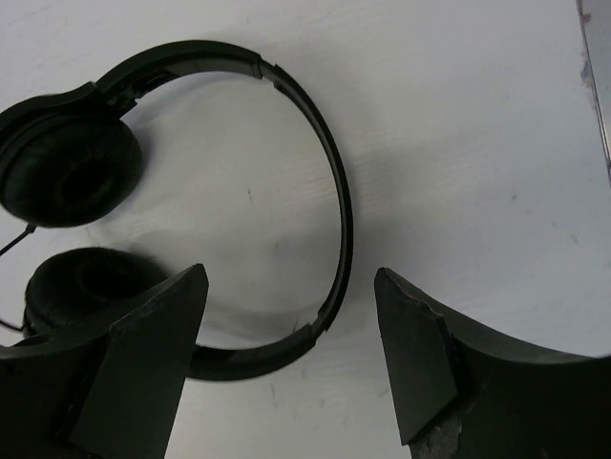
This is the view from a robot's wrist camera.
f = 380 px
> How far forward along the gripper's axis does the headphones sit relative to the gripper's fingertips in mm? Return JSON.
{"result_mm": 55}
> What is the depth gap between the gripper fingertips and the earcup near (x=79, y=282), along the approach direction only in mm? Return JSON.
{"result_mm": 18}
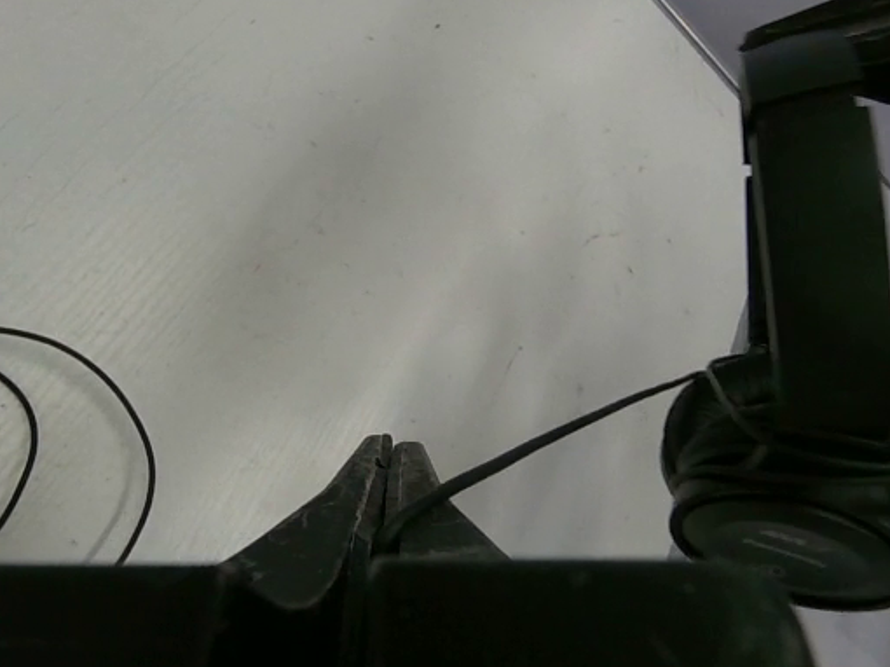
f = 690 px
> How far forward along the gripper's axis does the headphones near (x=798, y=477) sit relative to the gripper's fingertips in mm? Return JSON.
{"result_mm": 9}
